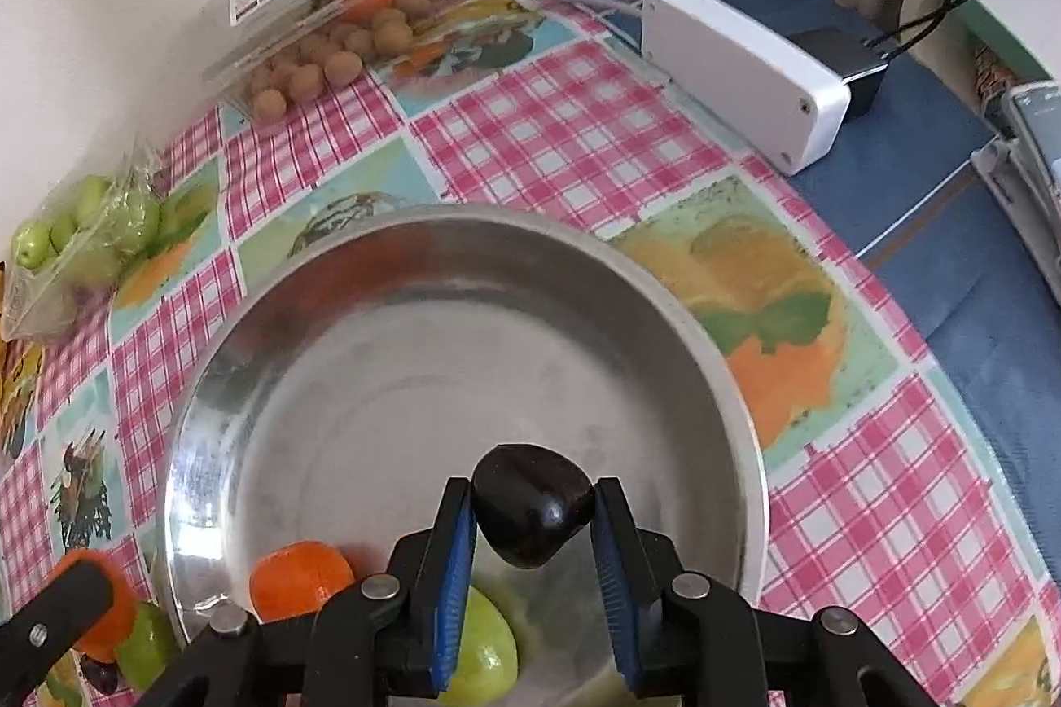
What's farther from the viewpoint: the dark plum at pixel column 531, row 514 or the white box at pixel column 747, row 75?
The white box

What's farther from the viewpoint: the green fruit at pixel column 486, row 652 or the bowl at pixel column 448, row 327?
The bowl

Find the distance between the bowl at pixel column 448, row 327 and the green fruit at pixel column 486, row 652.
12.6 centimetres

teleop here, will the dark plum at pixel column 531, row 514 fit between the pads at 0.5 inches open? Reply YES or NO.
NO

